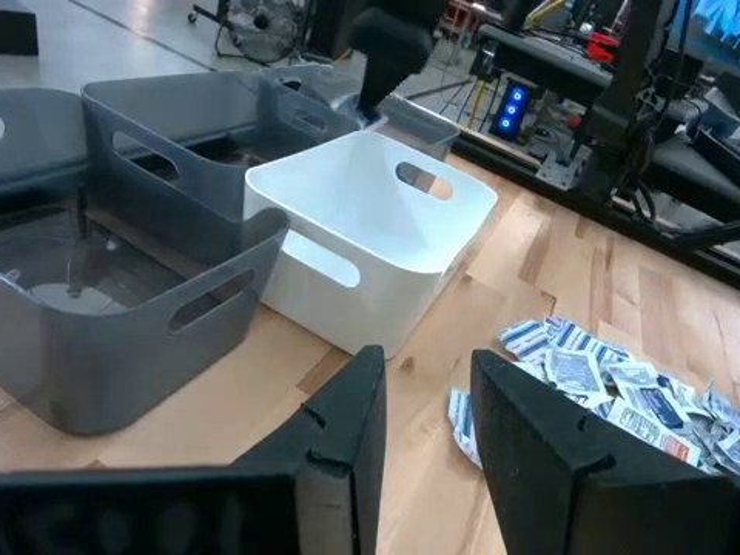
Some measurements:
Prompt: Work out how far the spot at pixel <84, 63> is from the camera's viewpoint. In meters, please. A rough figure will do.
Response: 2.92 meters

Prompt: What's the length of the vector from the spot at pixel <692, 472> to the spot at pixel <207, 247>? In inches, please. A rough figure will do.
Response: 12 inches

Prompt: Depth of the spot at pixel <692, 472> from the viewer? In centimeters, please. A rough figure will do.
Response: 6 centimeters

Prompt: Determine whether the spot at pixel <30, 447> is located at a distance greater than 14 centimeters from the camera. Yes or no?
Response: Yes

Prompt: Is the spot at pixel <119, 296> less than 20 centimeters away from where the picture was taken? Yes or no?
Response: No

